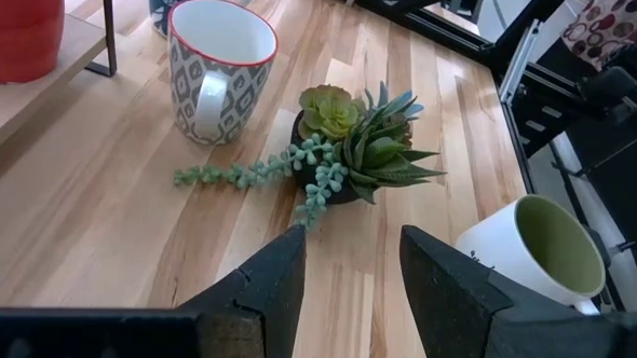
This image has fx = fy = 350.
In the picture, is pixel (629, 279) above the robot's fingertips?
no

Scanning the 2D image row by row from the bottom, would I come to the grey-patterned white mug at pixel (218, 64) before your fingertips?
no

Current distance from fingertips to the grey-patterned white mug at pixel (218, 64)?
7.6 in

